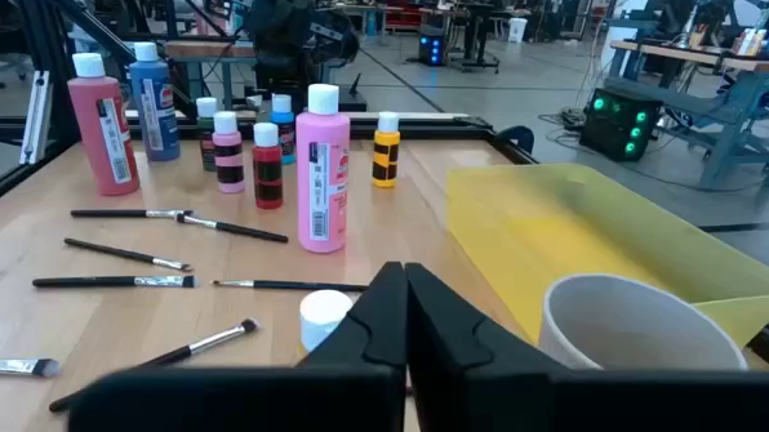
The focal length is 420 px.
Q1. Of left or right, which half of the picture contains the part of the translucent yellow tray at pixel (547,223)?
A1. Right

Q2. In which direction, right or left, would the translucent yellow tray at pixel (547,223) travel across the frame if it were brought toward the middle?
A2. Left

